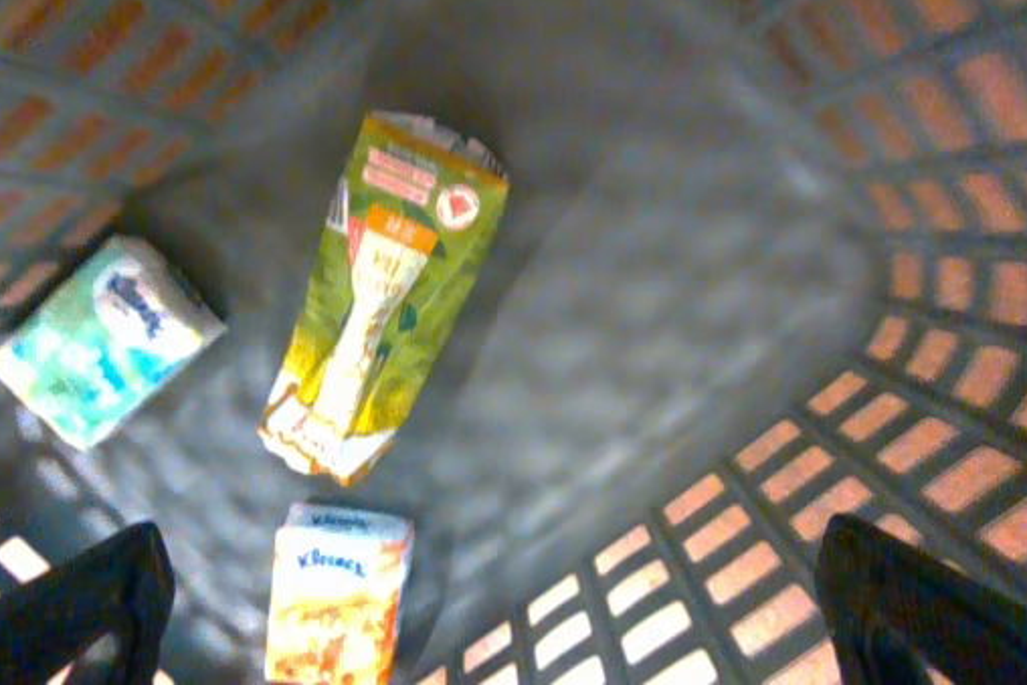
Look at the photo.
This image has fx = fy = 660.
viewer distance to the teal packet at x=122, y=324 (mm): 246
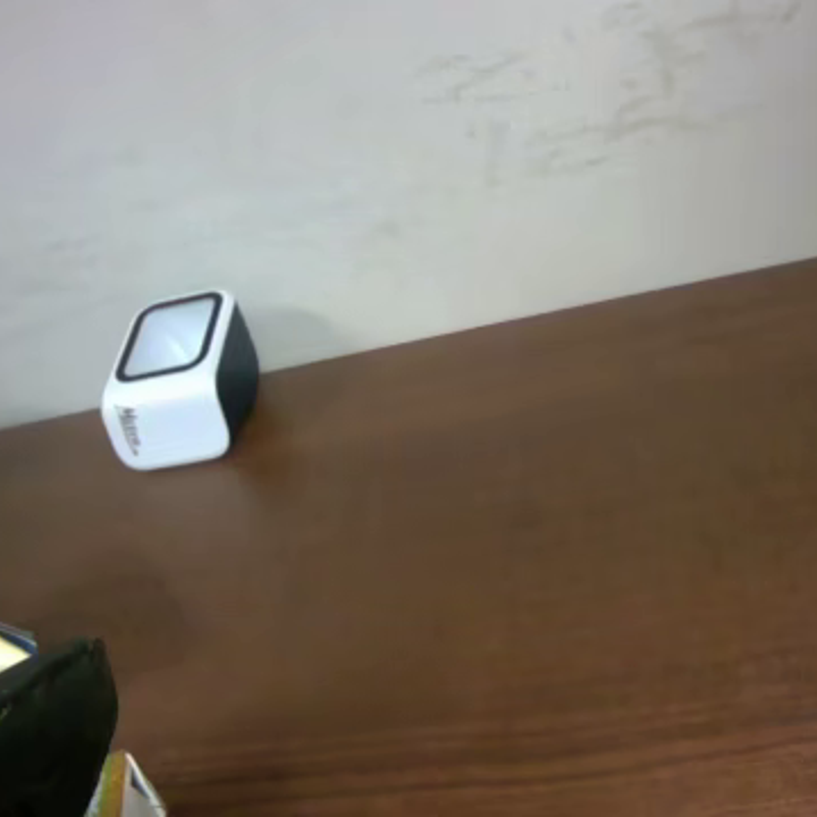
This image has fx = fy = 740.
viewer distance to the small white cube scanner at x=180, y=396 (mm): 510
